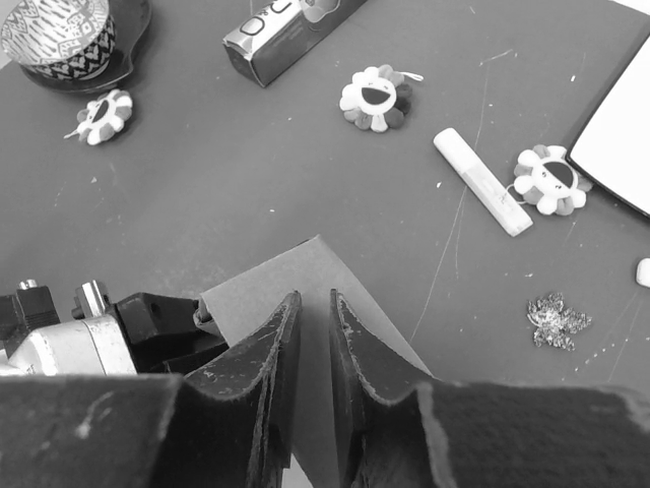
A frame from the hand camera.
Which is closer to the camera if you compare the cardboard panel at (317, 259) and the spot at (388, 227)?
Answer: Pretty sure it's the cardboard panel at (317, 259).
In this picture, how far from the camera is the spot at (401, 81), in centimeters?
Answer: I'd say 39.9 centimetres.
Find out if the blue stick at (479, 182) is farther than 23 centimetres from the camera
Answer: Yes
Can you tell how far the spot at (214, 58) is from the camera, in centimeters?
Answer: Approximately 45.7 centimetres.
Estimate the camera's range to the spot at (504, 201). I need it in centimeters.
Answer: Roughly 34.8 centimetres from the viewpoint.
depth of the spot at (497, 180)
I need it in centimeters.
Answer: Roughly 35.5 centimetres.
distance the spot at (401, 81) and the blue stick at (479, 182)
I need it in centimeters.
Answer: Straight line: 13.2 centimetres.
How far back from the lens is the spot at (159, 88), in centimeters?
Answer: Approximately 44.9 centimetres.
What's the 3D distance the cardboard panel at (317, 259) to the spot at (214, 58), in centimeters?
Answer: I get 38.6 centimetres.
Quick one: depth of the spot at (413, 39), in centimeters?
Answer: Maybe 43.9 centimetres.
